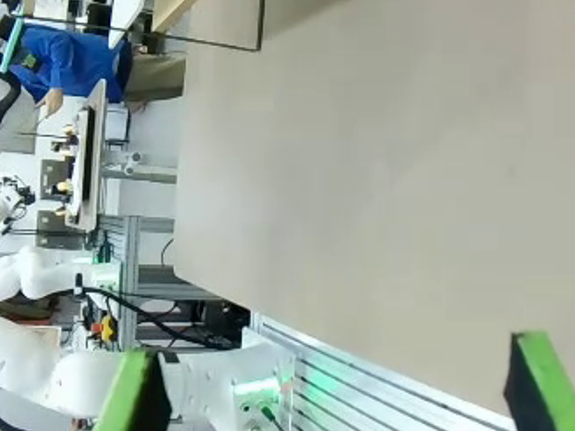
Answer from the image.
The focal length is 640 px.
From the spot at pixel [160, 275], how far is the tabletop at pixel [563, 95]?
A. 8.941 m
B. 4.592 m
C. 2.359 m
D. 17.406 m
C.
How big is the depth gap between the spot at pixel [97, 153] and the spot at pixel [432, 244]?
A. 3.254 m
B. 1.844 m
B.
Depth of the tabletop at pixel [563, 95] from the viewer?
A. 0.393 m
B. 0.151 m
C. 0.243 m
A.
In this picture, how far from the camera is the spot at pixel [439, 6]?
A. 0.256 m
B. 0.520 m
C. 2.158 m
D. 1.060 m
B.
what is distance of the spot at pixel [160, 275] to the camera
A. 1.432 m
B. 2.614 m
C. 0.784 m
B.
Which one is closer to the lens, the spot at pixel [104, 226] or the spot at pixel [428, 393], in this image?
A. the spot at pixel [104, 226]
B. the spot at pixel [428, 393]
B.
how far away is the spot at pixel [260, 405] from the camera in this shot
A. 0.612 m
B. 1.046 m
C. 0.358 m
B.
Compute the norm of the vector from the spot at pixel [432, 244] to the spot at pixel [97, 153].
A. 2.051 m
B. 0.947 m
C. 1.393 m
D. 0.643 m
A.
